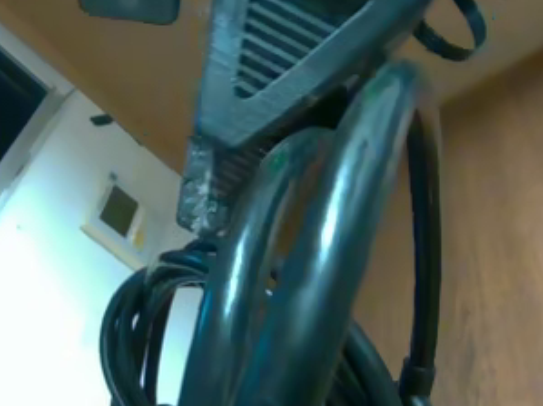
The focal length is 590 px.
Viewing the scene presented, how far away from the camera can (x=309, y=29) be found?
0.572 feet

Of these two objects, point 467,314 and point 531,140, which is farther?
point 531,140

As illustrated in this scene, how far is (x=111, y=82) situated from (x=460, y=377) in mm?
689

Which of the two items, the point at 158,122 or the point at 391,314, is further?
the point at 158,122

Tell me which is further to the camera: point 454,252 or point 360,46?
point 454,252

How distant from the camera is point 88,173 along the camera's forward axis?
88.6cm

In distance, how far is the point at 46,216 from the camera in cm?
78.7

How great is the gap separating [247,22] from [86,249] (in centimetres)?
70.3

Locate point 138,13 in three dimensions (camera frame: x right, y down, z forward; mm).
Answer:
(-56, -79, 245)

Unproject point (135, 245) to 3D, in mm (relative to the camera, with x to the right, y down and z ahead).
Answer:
(-209, 65, 885)

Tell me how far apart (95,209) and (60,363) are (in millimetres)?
247

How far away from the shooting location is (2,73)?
90.6 cm

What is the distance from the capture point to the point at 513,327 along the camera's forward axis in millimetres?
575

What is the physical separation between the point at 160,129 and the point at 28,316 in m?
0.424

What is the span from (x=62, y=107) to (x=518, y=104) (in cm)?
65.7

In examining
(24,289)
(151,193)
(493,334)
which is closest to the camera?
(493,334)

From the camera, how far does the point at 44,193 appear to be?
0.803 meters

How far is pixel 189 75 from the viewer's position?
928mm

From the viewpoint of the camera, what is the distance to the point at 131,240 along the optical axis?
88.3 cm

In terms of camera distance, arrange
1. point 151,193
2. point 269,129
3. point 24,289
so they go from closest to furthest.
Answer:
point 269,129 → point 24,289 → point 151,193

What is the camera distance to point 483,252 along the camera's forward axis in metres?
0.659

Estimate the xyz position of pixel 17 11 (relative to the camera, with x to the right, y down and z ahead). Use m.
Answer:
(-0.395, -0.299, 0.889)

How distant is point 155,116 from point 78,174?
184mm
